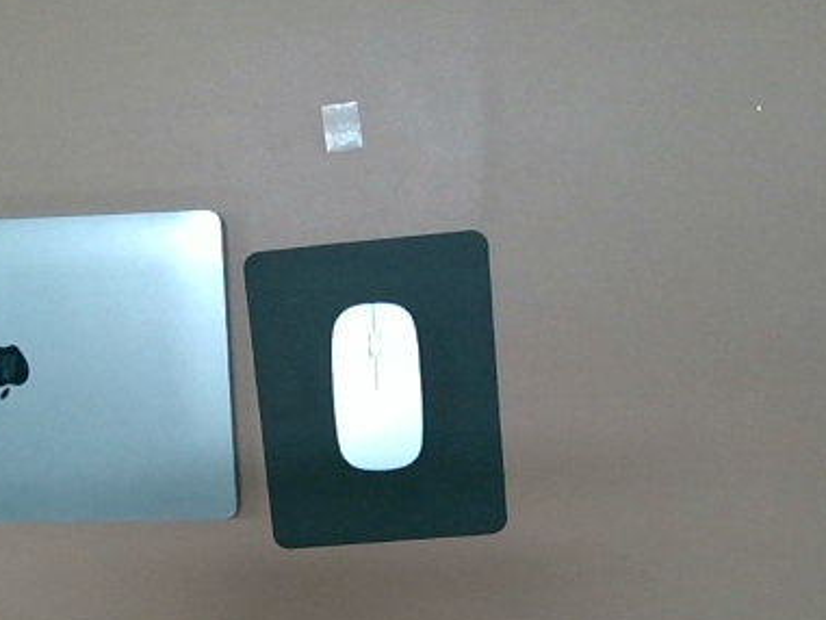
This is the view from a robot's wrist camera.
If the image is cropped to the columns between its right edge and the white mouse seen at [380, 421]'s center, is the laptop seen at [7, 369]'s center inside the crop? no
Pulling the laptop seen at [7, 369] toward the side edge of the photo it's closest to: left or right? left
